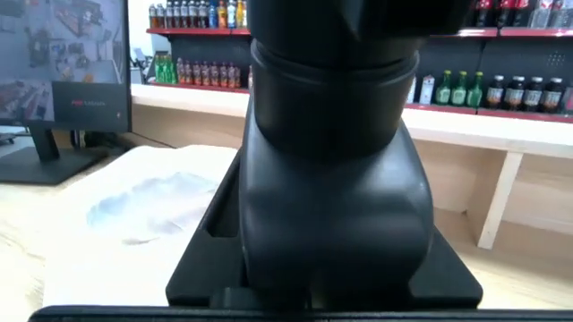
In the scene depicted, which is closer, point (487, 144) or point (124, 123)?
point (487, 144)

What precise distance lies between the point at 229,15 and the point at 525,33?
1.693m

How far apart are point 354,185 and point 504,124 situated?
48.4 cm

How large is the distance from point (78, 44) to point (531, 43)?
2.002m

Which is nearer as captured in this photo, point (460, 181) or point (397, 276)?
point (397, 276)

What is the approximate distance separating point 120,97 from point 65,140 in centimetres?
30.3

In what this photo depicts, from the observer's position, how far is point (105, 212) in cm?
39.0

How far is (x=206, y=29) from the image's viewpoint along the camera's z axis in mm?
2028

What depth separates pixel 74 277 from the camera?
30.1 cm

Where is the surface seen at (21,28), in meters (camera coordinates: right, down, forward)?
(-0.531, -0.270, 0.593)

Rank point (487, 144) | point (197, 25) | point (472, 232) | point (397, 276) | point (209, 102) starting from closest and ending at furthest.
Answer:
1. point (397, 276)
2. point (487, 144)
3. point (472, 232)
4. point (209, 102)
5. point (197, 25)

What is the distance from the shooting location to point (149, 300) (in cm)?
30.2

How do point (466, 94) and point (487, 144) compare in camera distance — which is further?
point (466, 94)

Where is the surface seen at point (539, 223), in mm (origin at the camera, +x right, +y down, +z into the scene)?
(418, 101, 484)

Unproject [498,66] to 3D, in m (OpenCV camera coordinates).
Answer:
(1.191, -0.534, 1.642)

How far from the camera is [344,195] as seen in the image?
60mm

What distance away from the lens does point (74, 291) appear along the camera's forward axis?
0.294 m

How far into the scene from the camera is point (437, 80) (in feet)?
5.605

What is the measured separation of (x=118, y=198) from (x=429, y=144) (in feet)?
1.636

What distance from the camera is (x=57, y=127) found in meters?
0.621

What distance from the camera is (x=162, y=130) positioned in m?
0.745

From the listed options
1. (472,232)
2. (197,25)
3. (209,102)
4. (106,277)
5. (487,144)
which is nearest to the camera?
(106,277)

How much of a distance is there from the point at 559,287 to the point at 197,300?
1.629ft
